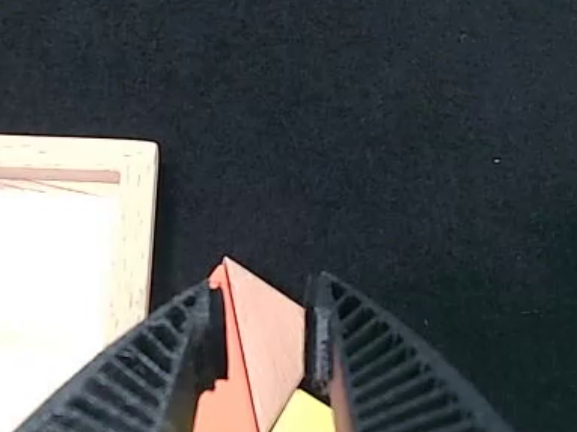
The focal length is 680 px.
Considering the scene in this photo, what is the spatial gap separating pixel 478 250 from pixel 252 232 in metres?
0.069

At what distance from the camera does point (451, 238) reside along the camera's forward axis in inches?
8.24

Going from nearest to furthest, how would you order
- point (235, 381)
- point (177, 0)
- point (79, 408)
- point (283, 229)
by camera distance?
point (79, 408) < point (235, 381) < point (283, 229) < point (177, 0)

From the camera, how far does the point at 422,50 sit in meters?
0.235

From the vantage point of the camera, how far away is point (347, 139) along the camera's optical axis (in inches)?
8.57

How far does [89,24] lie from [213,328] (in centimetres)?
13.5

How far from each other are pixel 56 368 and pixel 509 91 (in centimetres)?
16.8

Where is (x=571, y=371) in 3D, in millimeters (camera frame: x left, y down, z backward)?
(-81, 44, -198)

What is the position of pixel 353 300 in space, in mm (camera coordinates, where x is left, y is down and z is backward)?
(-12, 16, -127)

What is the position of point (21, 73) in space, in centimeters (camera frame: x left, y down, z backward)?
(8.2, -4.4, -21.1)

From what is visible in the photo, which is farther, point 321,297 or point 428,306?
point 428,306

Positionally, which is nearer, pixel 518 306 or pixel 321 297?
pixel 321 297

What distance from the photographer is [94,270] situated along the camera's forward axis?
189 mm

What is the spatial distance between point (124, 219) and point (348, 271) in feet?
0.218

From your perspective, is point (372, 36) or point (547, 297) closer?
point (547, 297)

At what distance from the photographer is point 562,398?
19.5cm

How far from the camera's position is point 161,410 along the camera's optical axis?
0.099 meters

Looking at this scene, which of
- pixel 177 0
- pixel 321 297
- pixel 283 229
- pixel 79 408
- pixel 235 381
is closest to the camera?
pixel 79 408

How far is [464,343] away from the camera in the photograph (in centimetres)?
19.7

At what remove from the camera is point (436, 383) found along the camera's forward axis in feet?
0.341

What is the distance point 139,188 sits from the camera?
0.197m

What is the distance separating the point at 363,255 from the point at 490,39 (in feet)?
0.312

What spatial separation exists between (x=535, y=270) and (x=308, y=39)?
0.104 metres
